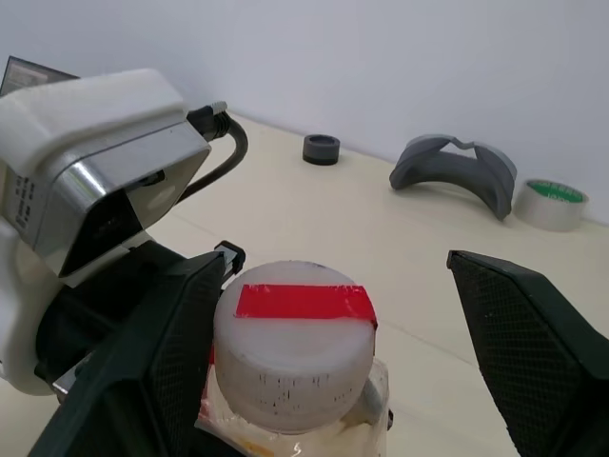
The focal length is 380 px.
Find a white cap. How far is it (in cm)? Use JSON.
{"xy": [292, 375], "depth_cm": 7.6}
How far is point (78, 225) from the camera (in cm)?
8.5
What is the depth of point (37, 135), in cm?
7.9
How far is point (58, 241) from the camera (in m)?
0.091
